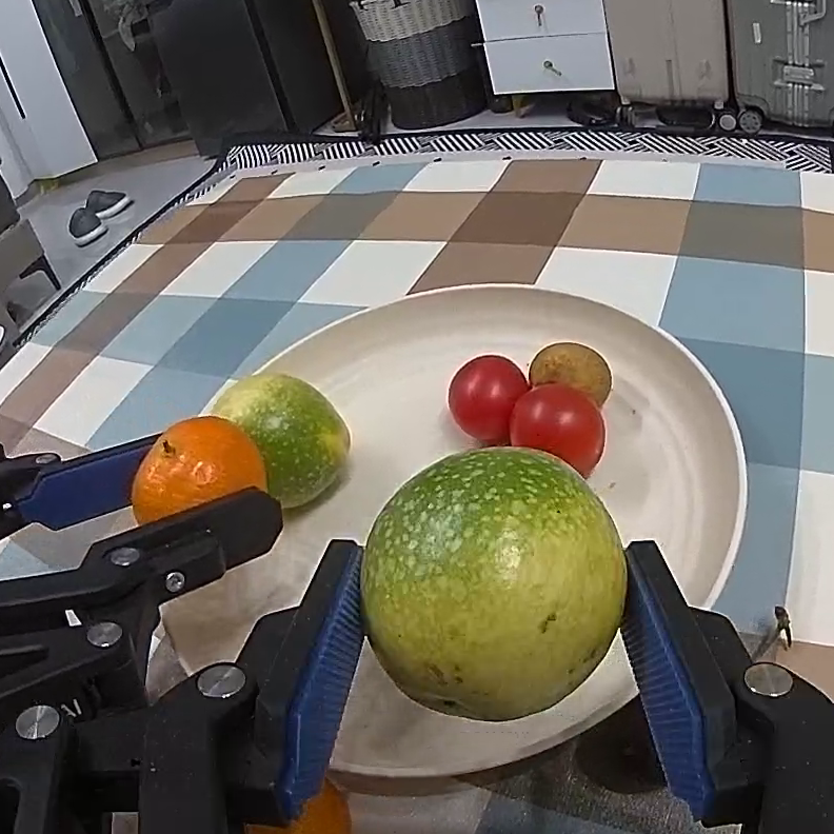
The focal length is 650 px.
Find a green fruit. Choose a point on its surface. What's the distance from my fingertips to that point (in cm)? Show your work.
Where the fingertips would meet: pixel (498, 578), depth ≈ 12.9 cm
Green fruit: pixel (493, 567), depth ≈ 9.6 cm
Ahead = object depth − fingertip depth = 9.6 − 12.9 = -3.3 cm
Right of the fingertips ≈ -0.1 cm
Down from the fingertips ≈ -1.1 cm
Distance = √(ahead² + right² + down²) = √((-3.3)² + (-0.1)² + (-1.1)²) = 3.5 cm
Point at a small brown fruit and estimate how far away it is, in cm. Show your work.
Pixel: (563, 362)
Opposite edges: (536, 357), (612, 383)
Size in the image = √((612 − 536)² + (383 − 357)²) = 80 px
Real size ≈ 3.2 cm
Distance from the camera = focal length × real size / size in the image = 650 × 3.2 / 80 = 26.0 cm
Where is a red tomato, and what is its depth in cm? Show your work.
Pixel: (488, 386)
Opposite edges: (468, 434), (502, 356)
Size in the image = √((502 − 468)² + (434 − 356)²) = 85 px
Real size ≈ 3.3 cm
Distance from the camera = focal length × real size / size in the image = 650 × 3.3 / 85 = 25.2 cm
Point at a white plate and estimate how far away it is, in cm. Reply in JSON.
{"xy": [669, 477], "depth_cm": 23.5}
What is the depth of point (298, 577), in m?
0.23
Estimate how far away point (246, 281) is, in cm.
42.4
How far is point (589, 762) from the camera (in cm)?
17.0
